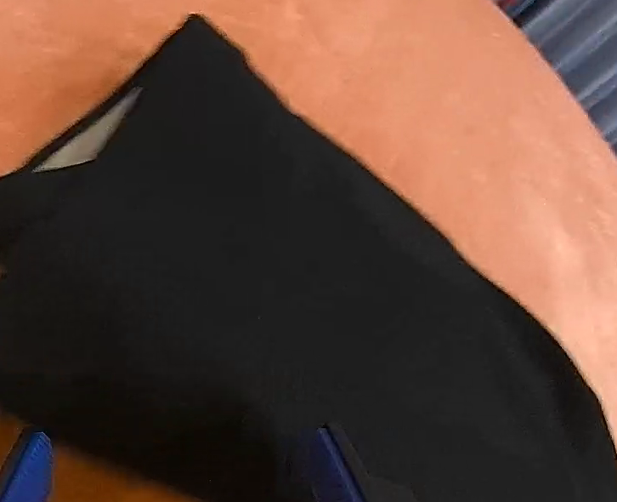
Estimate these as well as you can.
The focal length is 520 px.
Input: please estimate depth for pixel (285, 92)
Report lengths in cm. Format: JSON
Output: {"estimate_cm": 30.2}
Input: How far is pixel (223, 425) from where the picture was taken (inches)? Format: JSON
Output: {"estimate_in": 5.5}
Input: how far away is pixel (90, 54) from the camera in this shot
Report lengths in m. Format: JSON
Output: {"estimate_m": 0.214}
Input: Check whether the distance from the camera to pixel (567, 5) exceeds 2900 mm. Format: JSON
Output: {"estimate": false}
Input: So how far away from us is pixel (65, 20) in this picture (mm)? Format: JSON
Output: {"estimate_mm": 216}
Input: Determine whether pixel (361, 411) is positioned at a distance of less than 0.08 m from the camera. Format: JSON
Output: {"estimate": false}
